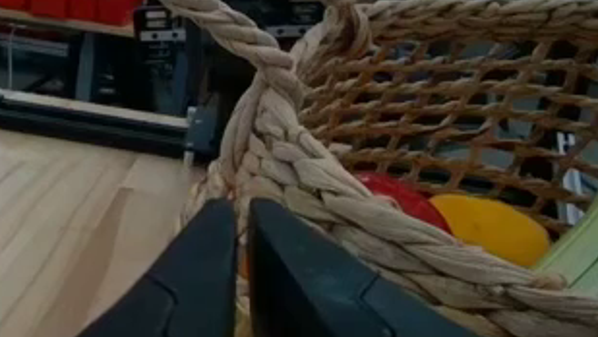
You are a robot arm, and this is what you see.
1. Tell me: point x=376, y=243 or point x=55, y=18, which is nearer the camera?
point x=376, y=243
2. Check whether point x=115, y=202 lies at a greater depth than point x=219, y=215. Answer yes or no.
Yes.
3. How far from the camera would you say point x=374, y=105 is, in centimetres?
35.7
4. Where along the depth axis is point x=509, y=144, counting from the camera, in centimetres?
36.9
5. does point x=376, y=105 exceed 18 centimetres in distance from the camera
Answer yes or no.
Yes.
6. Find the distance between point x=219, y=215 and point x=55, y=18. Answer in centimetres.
231.0
